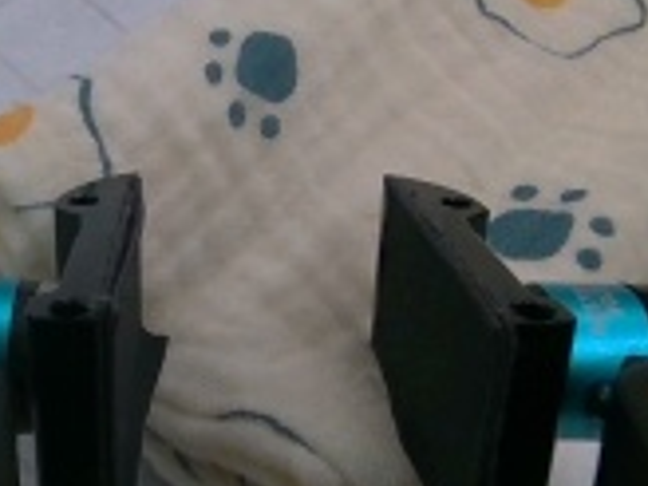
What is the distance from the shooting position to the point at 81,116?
0.097 metres

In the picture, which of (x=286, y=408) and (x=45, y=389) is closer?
(x=45, y=389)

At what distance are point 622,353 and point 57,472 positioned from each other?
1.99 inches

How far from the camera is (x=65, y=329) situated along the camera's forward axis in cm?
6.8

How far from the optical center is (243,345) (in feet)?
0.312

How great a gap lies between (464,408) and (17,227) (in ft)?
0.171

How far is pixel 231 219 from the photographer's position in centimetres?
10.1

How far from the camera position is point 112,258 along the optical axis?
77mm

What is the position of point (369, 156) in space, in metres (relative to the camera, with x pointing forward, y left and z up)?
(0.114, -0.005, 0.011)

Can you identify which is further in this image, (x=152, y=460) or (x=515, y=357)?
(x=152, y=460)

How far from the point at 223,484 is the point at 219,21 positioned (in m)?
0.057

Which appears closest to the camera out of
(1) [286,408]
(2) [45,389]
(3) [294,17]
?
(2) [45,389]

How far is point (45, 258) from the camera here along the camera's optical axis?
94mm

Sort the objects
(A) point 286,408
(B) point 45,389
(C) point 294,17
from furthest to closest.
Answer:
1. (C) point 294,17
2. (A) point 286,408
3. (B) point 45,389

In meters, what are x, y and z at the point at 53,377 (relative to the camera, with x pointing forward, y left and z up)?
(0.069, 0.022, -0.011)

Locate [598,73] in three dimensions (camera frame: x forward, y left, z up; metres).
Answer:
(0.131, -0.039, 0.025)

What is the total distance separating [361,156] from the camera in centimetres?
11.3

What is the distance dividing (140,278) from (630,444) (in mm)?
47

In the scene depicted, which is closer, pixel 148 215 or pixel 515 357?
pixel 515 357

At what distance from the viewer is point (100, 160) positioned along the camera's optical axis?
0.097 metres

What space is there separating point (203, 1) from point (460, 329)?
0.192ft

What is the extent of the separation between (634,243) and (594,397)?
3.7 centimetres

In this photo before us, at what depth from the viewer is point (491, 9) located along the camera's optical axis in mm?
131
